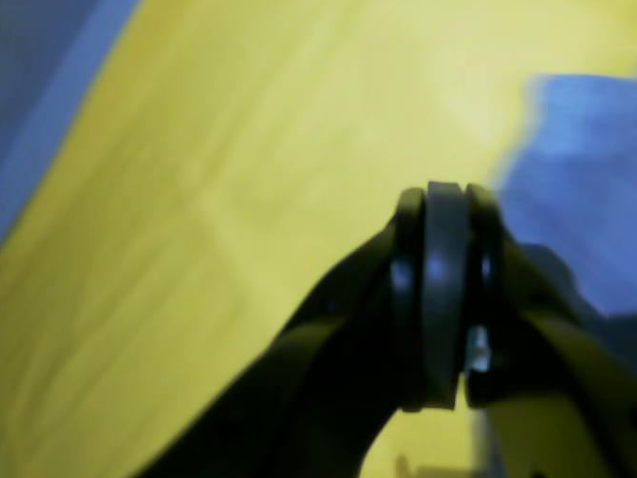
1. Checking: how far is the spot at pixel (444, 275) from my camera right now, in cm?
9.5 cm.
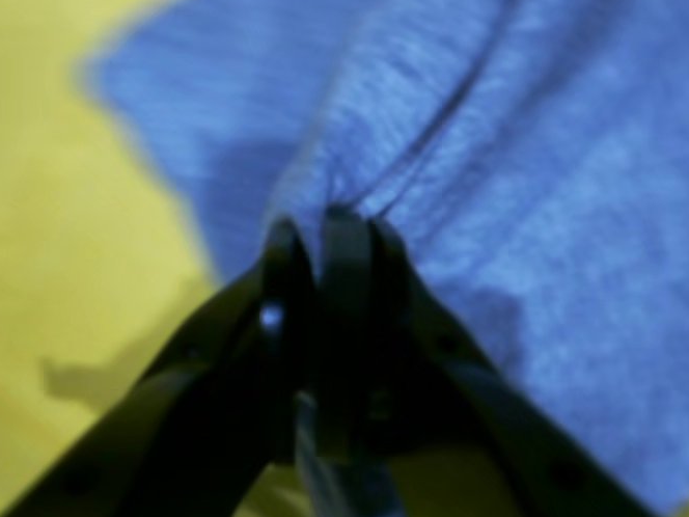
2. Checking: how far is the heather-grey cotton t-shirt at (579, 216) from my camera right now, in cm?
17.4 cm.
